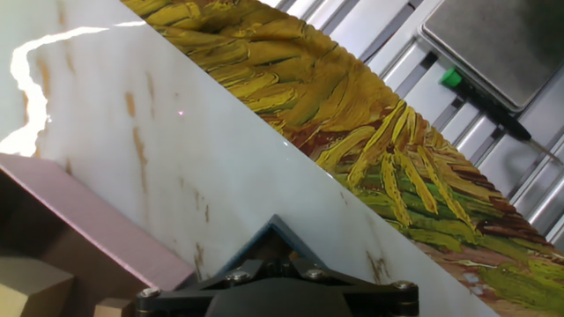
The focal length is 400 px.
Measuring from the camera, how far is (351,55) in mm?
317

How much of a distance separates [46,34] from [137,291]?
21.7 cm

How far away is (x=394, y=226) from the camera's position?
312mm

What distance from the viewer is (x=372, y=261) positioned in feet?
1.015

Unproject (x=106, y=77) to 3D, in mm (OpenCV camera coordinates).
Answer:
(-143, -62, 320)

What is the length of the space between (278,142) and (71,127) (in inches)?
6.49

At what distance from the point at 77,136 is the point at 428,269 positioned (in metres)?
0.294

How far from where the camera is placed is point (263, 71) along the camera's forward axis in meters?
0.315

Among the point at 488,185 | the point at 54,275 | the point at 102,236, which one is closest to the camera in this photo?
the point at 102,236

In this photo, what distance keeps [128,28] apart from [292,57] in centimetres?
13.4

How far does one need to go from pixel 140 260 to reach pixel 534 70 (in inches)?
12.61

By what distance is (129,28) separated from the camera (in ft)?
1.055

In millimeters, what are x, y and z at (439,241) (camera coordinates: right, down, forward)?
(120, 67, 310)

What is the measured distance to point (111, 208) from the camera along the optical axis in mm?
306

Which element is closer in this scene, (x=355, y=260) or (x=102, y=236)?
(x=102, y=236)

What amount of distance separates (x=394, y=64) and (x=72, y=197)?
26.1 centimetres

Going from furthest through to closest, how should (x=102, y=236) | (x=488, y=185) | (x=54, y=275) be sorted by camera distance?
(x=488, y=185) > (x=54, y=275) > (x=102, y=236)

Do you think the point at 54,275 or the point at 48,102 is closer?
the point at 54,275

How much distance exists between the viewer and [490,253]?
0.309 meters

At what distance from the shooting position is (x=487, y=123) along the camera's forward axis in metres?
0.320

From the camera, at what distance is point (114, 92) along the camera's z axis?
31.9 centimetres

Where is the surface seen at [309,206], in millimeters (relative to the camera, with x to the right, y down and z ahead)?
(20, 40, 313)
